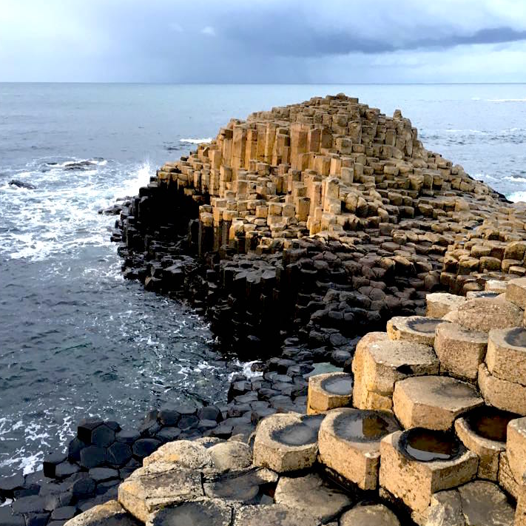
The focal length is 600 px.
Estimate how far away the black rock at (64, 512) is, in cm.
829.3
